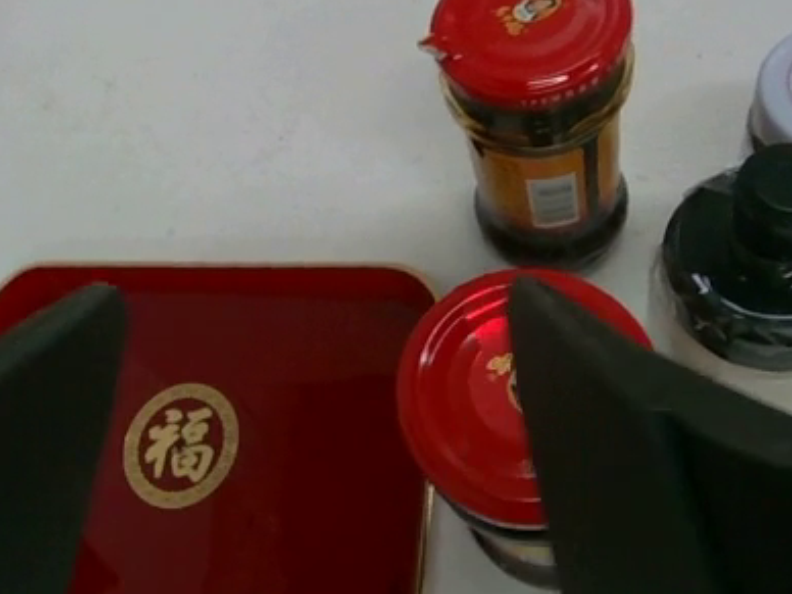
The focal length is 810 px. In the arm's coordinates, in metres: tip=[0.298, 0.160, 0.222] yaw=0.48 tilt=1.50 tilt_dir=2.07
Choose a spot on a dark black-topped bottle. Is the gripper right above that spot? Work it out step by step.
Dark black-topped bottle: pixel (770, 270)
Going straight down, the gripper lands at: (401, 427)
Error right in the picture ≈ 0.101 m
Error up in the picture ≈ 0.038 m
Picture right, in the arm's axes = (cos(yaw), sin(yaw)) = (cos(0.48), sin(0.48)) = (0.887, 0.462)
Picture up, in the arm's axes = (-sin(yaw), cos(yaw)) = (-0.462, 0.887)
Move = error right × picture right + error up × picture up = 0.101 × (0.887, 0.462) + 0.038 × (-0.462, 0.887) = (0.072, 0.080) m
Target = tip + move = (0.298, 0.160) + (0.072, 0.080) = (0.370, 0.240) m
Length of the move = √(0.072² + 0.080²) = 0.108 m
Lined up (within 0.02 m)? 0.108 ≥ 0.02, so no
